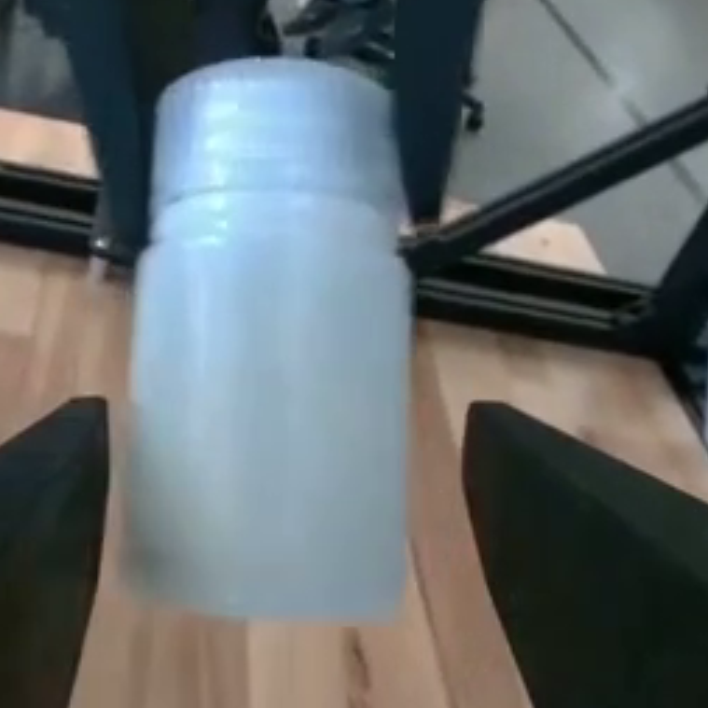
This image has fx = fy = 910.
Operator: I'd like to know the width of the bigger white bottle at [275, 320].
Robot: 3.2 cm
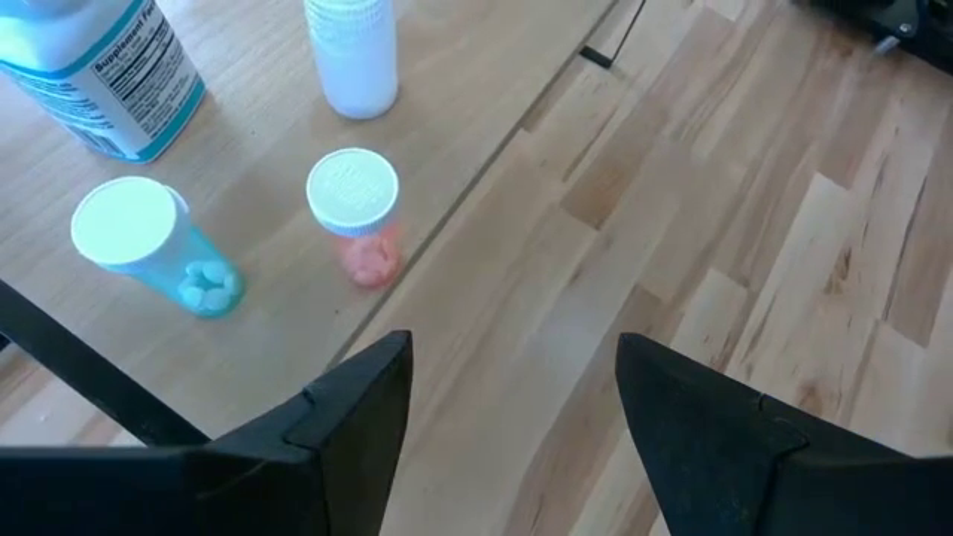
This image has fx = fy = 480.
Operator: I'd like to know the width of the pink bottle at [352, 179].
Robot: 2.1 cm
